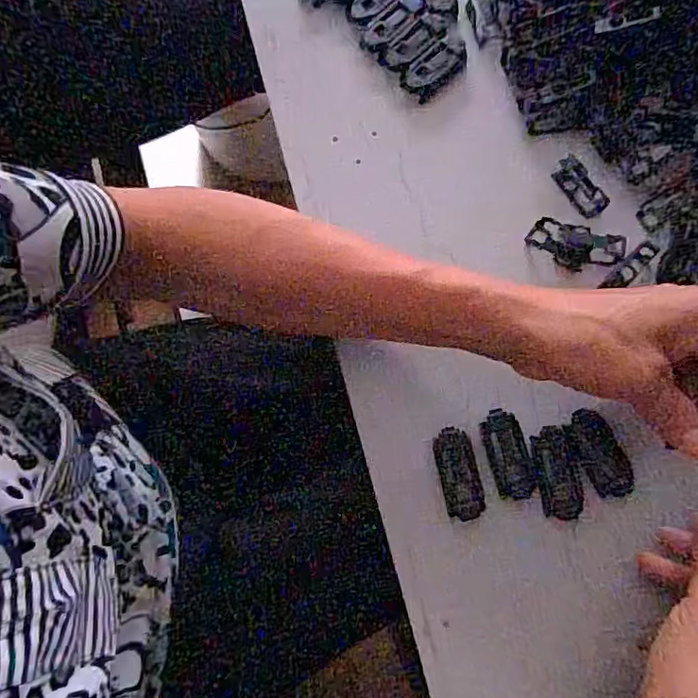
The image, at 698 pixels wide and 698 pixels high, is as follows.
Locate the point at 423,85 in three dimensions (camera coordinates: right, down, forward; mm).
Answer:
(52, -182, 369)

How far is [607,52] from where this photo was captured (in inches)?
13.07

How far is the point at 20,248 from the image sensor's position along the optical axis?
0.782ft

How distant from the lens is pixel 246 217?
11.22 inches

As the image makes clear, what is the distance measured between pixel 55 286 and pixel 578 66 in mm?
332

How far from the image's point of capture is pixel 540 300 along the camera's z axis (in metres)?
0.251

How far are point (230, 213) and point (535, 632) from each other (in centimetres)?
27.5

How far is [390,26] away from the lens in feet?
1.225

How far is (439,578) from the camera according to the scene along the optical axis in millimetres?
315

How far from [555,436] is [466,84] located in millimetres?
243

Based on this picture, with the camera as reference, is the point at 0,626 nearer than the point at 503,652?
Yes

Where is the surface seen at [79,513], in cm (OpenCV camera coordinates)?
(-12.8, 7.8, 27.5)

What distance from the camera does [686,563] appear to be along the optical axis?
280 millimetres

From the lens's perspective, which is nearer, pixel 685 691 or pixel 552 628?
pixel 685 691

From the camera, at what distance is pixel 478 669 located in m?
0.293

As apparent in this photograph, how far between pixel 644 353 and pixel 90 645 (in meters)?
0.282

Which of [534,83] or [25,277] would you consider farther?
[534,83]

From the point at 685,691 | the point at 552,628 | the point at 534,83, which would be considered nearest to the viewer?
the point at 685,691

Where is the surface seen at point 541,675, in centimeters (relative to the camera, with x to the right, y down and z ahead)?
(10.1, 17.0, 28.4)

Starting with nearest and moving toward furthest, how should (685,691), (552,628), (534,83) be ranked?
(685,691), (552,628), (534,83)

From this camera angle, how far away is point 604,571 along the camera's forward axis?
0.295 metres

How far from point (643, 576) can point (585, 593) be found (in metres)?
0.032

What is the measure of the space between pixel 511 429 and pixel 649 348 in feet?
0.316
